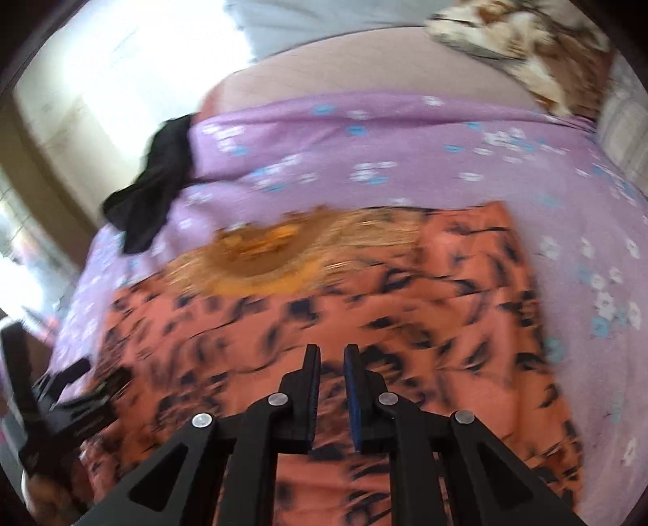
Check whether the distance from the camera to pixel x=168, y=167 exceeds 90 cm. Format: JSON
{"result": false}

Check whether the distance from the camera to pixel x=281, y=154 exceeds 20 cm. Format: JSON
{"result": true}

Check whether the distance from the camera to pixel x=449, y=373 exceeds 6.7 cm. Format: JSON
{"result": true}

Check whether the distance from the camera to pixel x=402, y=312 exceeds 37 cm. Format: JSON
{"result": false}

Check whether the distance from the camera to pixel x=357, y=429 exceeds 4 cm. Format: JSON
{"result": true}

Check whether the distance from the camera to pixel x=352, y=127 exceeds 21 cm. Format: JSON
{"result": true}

